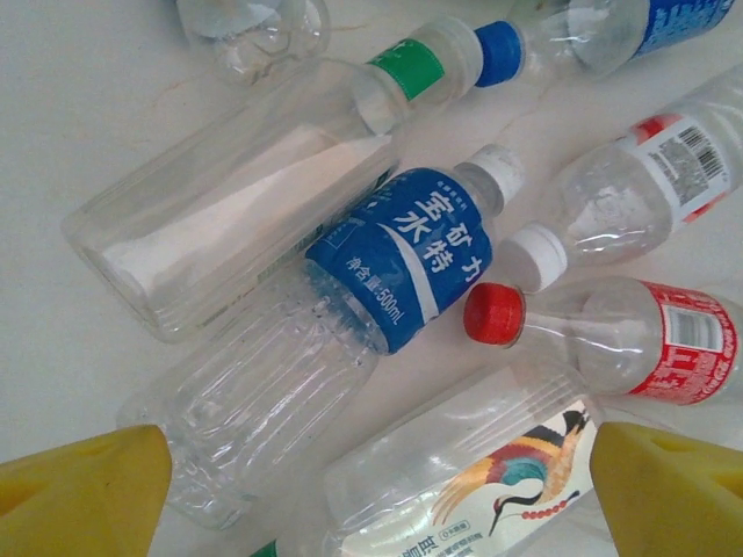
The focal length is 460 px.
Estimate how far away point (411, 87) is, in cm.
21.0
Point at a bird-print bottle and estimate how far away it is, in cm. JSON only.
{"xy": [488, 470], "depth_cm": 17.8}
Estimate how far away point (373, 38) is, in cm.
26.1
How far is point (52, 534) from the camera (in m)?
0.06
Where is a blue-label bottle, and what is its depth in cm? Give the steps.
Position in the image: (395, 261)
Edge pixels: (285, 266), (374, 367)
Size in pixels = sqrt((374 - 285)**2 + (367 - 266)**2) = 135 px
True size ~ 5.6 cm
Depth = focal length * true size / size in pixels = 460 * 5.6 / 135 = 19.1 cm
